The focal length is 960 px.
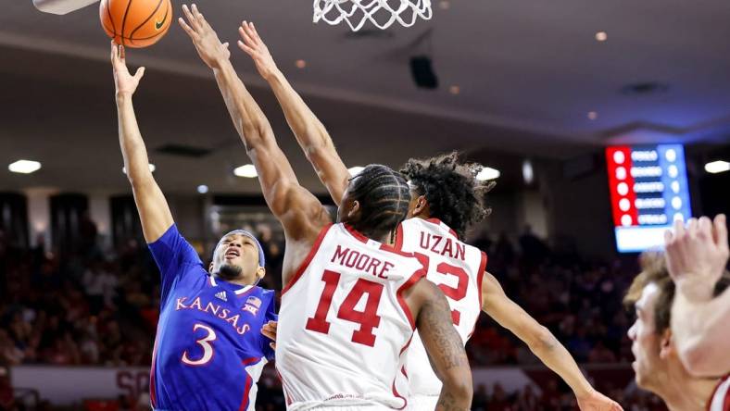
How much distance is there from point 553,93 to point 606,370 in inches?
172

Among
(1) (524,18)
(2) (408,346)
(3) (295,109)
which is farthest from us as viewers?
(1) (524,18)

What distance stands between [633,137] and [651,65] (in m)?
3.60

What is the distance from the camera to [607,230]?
18.4 meters

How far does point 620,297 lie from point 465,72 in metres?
6.15

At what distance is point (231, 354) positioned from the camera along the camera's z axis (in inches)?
181

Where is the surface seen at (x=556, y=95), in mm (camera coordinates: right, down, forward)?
(2858, -1640, 14273)

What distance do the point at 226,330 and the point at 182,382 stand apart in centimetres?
33

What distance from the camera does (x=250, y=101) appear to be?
12.3ft

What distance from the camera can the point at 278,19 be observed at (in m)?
10.9

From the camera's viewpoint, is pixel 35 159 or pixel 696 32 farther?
pixel 35 159

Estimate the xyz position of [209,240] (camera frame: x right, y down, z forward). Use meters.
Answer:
(-3.35, 0.75, 20.64)

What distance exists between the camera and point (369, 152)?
17109 millimetres

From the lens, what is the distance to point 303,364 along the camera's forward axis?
122 inches

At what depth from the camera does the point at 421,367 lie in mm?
3723

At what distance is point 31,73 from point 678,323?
11.4 m

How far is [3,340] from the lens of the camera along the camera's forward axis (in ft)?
39.3

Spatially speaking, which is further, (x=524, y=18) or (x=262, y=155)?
(x=524, y=18)

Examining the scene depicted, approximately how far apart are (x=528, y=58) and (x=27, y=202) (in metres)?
12.8

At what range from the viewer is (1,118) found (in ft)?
46.4

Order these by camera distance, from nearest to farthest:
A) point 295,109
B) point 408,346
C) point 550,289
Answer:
1. point 408,346
2. point 295,109
3. point 550,289

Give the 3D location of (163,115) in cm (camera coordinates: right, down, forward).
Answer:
(-303, -136, 1435)

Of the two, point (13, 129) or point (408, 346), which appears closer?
point (408, 346)
